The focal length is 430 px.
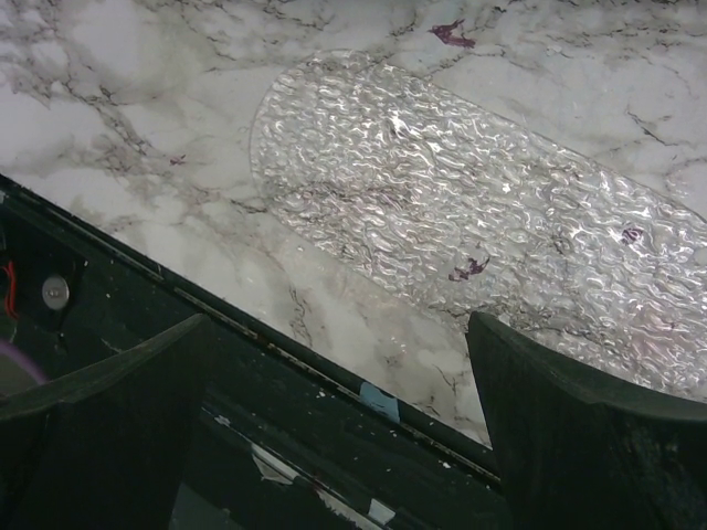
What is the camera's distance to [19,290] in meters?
0.363

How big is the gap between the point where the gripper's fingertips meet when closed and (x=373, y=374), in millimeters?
131

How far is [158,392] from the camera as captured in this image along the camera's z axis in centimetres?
10.8

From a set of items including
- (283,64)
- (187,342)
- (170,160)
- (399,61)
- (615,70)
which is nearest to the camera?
(187,342)

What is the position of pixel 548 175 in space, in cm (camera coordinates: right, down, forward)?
(10.3, -5.0, 23.2)

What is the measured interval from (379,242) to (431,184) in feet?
0.150

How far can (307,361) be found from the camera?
0.288 m

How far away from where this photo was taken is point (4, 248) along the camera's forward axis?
0.363 metres

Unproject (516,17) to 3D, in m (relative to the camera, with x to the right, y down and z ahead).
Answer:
(0.087, -0.137, 0.233)

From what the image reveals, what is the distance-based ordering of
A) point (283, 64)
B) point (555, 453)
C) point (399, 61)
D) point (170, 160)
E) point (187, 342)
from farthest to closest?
point (170, 160) → point (283, 64) → point (399, 61) → point (187, 342) → point (555, 453)

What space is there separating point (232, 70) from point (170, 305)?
174 mm

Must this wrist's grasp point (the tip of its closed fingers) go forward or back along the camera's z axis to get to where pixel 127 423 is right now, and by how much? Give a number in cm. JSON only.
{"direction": "back", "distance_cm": 5.6}

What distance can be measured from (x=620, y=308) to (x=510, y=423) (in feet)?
0.503

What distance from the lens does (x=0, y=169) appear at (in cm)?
37.5

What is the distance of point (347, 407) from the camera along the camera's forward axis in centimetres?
28.0

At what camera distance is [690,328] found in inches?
8.42

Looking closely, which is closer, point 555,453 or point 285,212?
point 555,453

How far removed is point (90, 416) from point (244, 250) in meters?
0.222

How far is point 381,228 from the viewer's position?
0.864ft

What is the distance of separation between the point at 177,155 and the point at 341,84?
0.133 meters

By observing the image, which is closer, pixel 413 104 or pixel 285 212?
pixel 413 104

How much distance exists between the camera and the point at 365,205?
26.6 centimetres

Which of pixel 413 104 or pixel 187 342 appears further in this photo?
pixel 413 104

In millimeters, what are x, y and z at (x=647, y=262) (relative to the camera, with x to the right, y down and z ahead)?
(148, -3, 219)

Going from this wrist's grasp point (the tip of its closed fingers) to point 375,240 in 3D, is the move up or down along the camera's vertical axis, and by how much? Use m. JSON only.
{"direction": "up", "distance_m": 0.037}

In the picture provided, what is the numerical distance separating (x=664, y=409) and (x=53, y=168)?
16.85 inches

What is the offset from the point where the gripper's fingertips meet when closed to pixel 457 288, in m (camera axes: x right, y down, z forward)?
(0.064, -0.008, 0.101)
